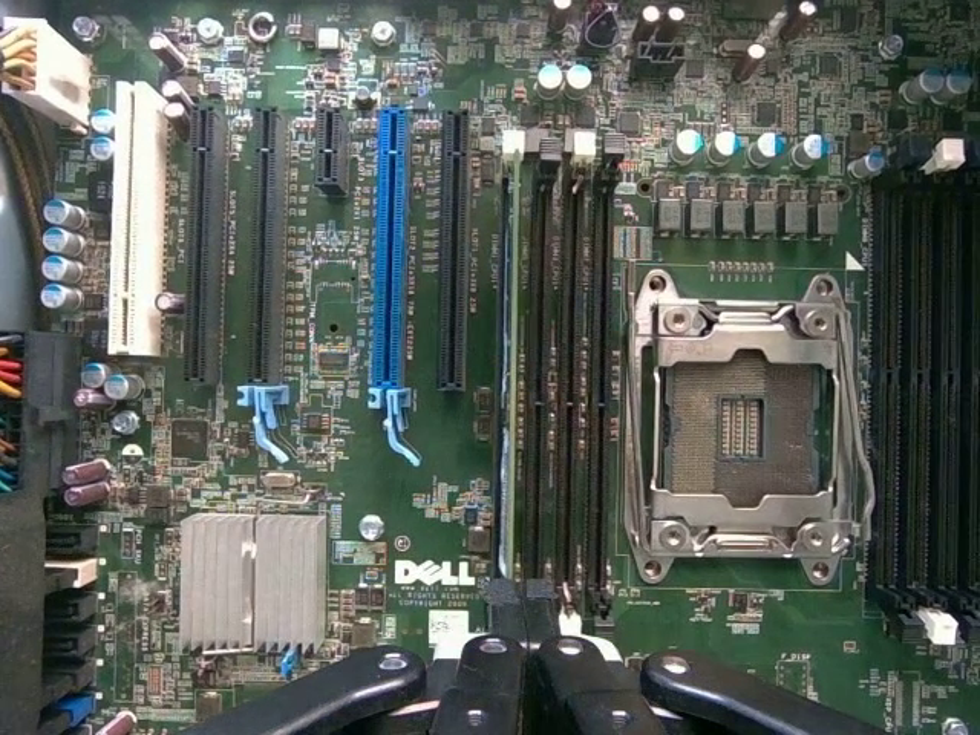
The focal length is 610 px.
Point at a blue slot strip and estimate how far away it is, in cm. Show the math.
Location: (389, 397)
Endpoints: (383, 109), (395, 450)
Apparent span = sqrt((395 - 383)^2 + (450 - 109)^2) = 341 px
True span ≈ 10.9 cm
Depth = focal length * true span / apparent span = 610 * 10.9 / 341 = 19.5 cm
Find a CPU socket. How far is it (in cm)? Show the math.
Location: (740, 440)
Endpoints: (738, 556), (743, 302)
Apparent span = sqrt((743 - 738)^2 + (556 - 302)^2) = 254 px
True span ≈ 8.3 cm
Depth = focal length * true span / apparent span = 610 * 8.3 / 254 = 19.9 cm
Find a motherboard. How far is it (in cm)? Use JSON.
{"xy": [454, 297], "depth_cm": 19.7}
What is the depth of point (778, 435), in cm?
19.8
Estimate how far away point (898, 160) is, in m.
0.191
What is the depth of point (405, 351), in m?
0.199
